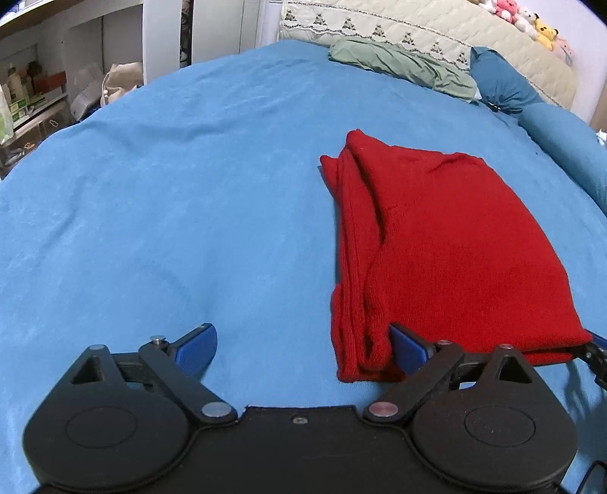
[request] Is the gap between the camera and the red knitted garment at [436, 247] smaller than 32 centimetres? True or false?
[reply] true
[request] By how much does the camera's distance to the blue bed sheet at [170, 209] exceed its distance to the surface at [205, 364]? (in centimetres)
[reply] 6.5
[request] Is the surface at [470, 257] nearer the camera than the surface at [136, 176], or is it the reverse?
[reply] surface at [470, 257]
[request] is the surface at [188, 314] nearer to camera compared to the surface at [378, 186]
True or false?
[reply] true
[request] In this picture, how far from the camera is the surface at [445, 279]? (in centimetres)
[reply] 15.4
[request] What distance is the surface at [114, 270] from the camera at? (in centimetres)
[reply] 14.3
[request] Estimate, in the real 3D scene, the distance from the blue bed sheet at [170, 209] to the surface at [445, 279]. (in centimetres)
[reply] 19.0
